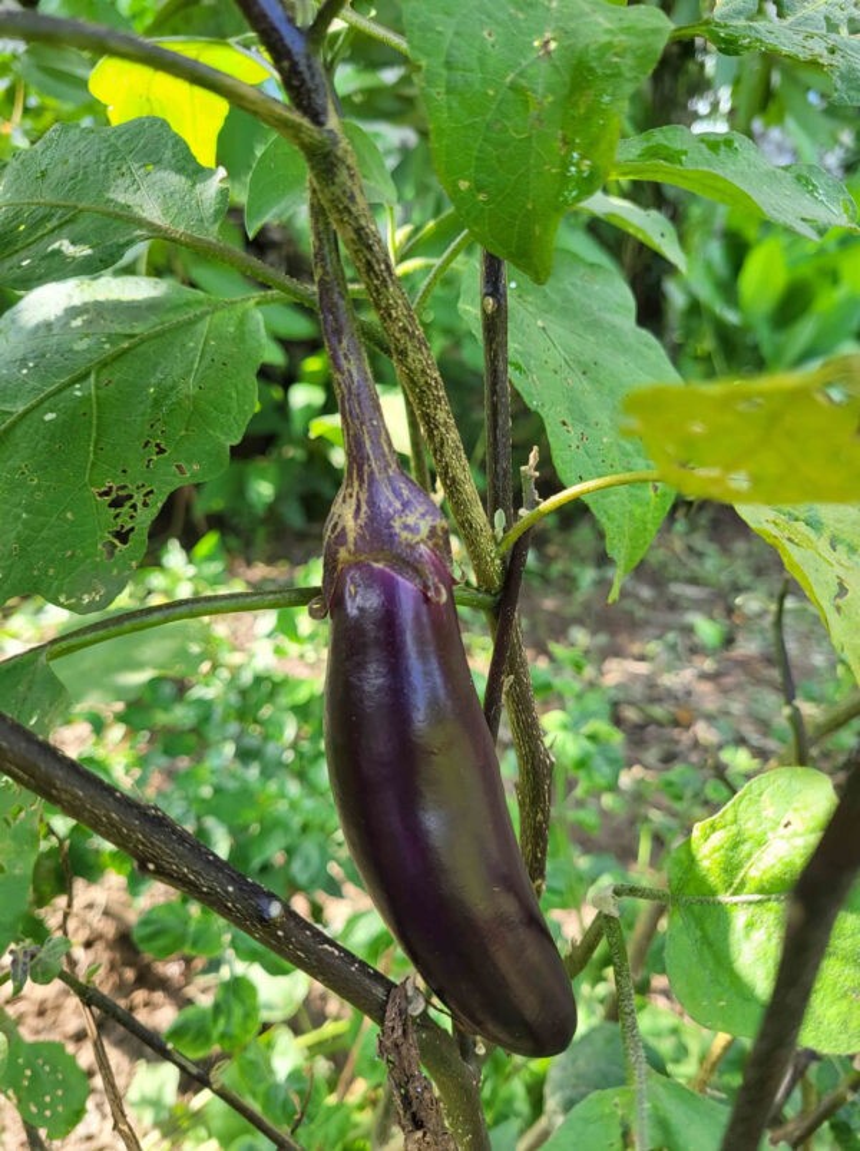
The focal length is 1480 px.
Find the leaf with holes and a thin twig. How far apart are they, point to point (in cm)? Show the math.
Leaf with holes: at (586, 390), depth ≈ 50.3 cm
Thin twig: at (498, 384), depth ≈ 46.0 cm
Difference across the image ≈ 3.2 cm
Depth difference = 50.3 - 46.0 = 4.3 cm
Straight-line distance = sqrt(difference across the image^2 + depth difference^2) = sqrt(3.2^2 + 4.3^2) = 5.4 cm
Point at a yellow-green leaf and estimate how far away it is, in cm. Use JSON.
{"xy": [175, 92], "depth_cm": 51.2}
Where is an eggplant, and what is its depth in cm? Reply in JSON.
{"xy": [423, 733], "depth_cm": 38.6}
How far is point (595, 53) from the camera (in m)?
0.35
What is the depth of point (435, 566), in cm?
39.6
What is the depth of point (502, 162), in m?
0.36
